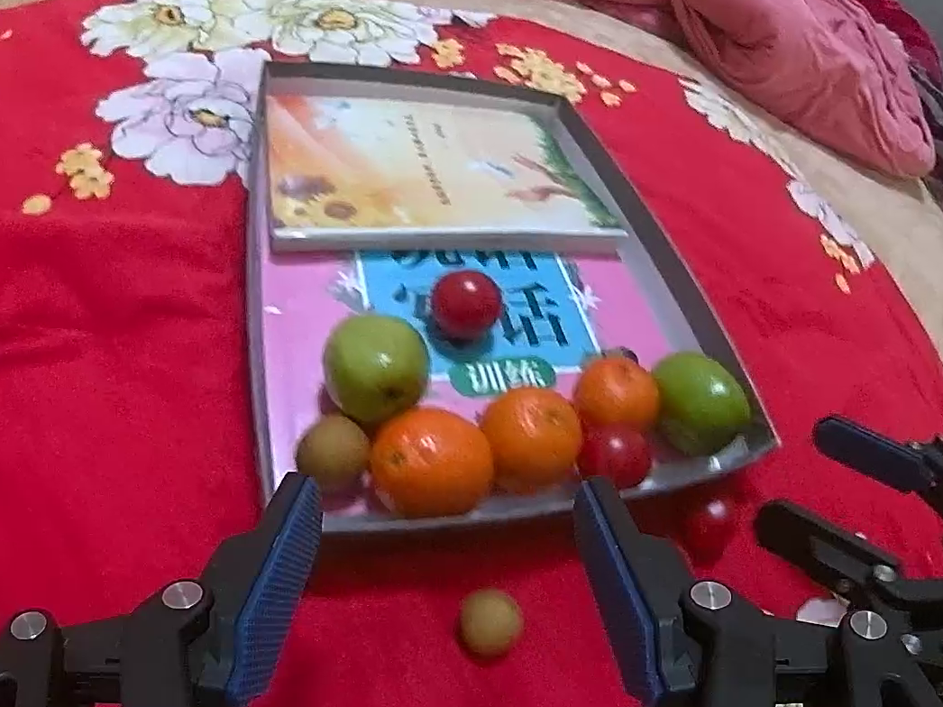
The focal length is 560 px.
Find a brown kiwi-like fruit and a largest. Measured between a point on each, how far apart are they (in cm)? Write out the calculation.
Brown kiwi-like fruit: at (333, 452), depth ~ 18.0 cm
Largest: at (432, 461), depth ~ 17.3 cm
Offset across the image ~ 3.3 cm
Depth offset = 18.0 - 17.3 = 0.7 cm
Distance = sqrt(offset across the image**2 + depth offset**2) = sqrt(3.3**2 + 0.7**2) = 3.4 cm
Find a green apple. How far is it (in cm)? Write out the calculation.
Pixel: (373, 366)
Opposite edges: (328, 393), (421, 336)
Span in the image = sqrt((421 - 328)**2 + (393 - 336)**2) = 109 px
True span ~ 3.9 cm
Distance from the camera = focal length * true span / span in the image = 560 * 3.9 / 109 = 20.0 cm
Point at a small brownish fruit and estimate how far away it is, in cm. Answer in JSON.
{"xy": [490, 620], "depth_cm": 17.3}
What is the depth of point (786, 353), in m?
0.321
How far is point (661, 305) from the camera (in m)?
0.305
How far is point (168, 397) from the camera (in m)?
0.201
